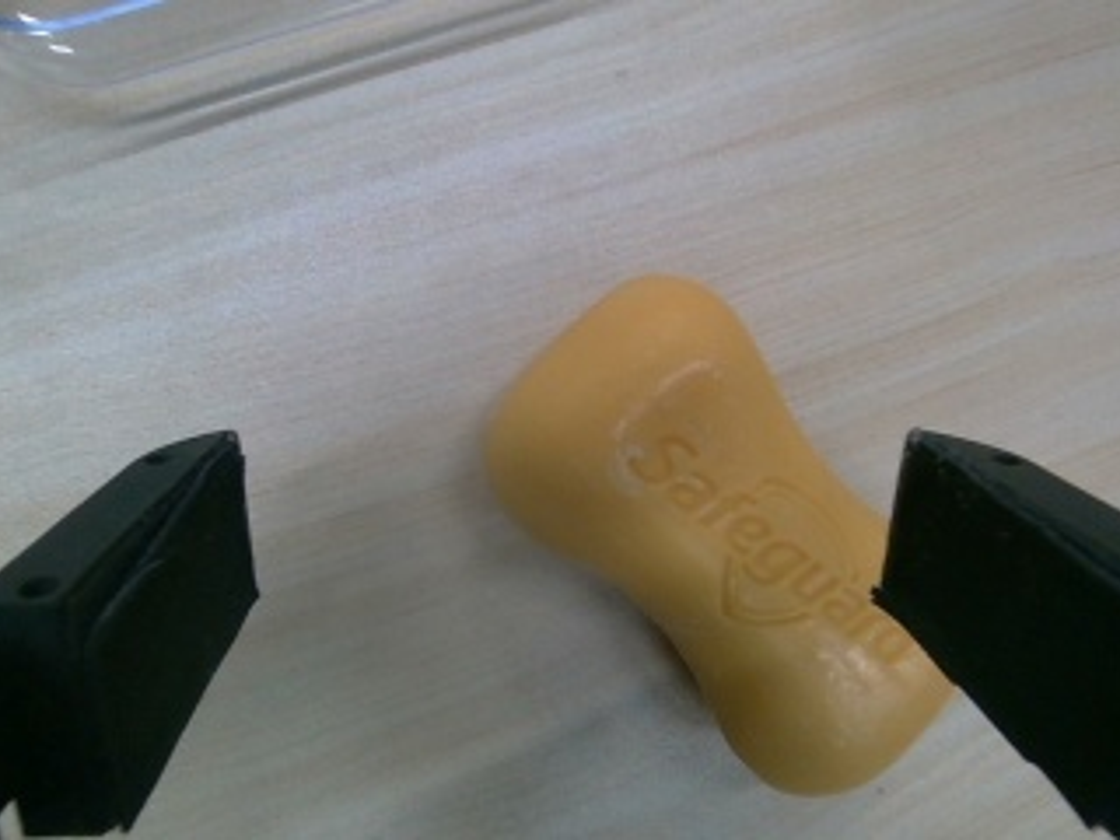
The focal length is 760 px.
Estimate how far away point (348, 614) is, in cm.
13.9
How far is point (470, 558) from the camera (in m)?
0.14
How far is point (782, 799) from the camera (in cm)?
15.5
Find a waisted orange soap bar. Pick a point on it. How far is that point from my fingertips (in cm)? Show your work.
Where the fingertips would meet: pixel (555, 470), depth ≈ 11.4 cm
Waisted orange soap bar: pixel (656, 467), depth ≈ 12.2 cm
Forward = object depth - fingertip depth = 12.2 - 11.4 = 0.8 cm
Right of the fingertips ≈ 1.7 cm
Down from the fingertips ≈ 0.0 cm
Distance = √(forward² + right² + down²) = √(0.8² + 1.7² + 0.0²) = 1.9 cm
